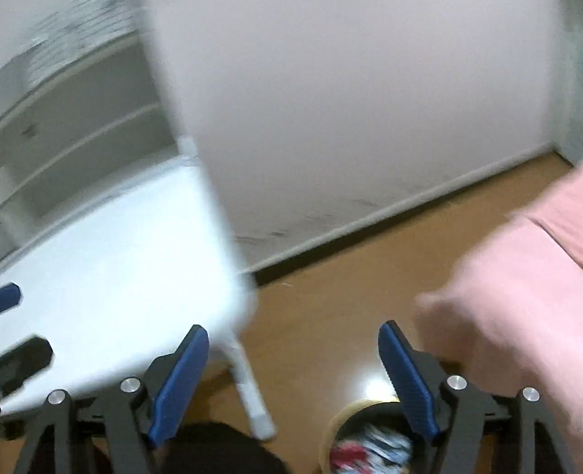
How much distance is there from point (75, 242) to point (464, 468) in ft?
1.735

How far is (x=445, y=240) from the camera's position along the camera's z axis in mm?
1075

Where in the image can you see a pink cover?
[566, 305]

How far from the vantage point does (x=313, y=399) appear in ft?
2.284

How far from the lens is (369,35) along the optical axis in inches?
25.86

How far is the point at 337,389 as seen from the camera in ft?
2.322

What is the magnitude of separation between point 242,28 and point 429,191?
39.45 inches

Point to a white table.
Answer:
[112, 287]

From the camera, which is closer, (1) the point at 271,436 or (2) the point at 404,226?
(1) the point at 271,436

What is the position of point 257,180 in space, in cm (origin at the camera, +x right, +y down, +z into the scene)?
(-10.1, -16.6, 81.0)

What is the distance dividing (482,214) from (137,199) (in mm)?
1422

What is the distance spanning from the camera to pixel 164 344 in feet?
0.650

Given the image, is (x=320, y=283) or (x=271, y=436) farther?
(x=320, y=283)

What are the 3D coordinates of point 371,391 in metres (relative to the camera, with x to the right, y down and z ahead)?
(0.229, 0.438, 0.684)

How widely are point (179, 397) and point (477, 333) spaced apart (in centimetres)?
47.1

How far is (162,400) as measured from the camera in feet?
0.213

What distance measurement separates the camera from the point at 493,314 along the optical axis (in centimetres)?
36.0

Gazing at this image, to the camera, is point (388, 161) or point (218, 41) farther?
point (388, 161)

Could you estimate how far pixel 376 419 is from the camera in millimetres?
532
